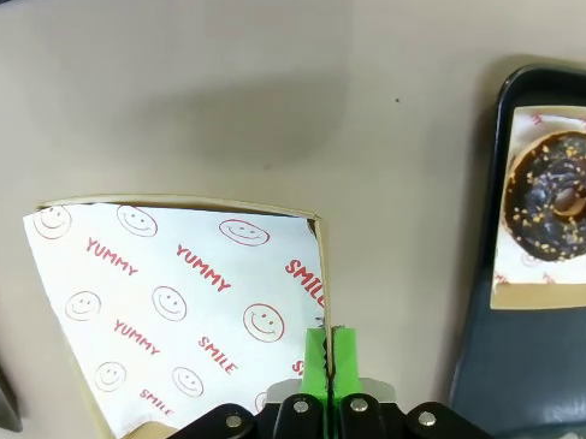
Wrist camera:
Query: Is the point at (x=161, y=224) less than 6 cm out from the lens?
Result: Nope
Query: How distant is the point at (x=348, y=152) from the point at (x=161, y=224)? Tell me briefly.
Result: Straight line: 17.3 cm.
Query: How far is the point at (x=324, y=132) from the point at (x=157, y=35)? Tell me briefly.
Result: About 13.4 cm apart.
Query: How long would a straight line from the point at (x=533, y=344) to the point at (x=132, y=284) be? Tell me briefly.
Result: Approximately 33.6 cm.
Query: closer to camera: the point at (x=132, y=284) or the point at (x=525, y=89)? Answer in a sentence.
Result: The point at (x=132, y=284) is the nearer one.
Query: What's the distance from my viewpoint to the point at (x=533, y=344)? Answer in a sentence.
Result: The point at (x=533, y=344) sits about 33.4 cm away.
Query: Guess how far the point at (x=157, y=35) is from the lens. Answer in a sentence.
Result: The camera is 27.1 cm from the point at (x=157, y=35).
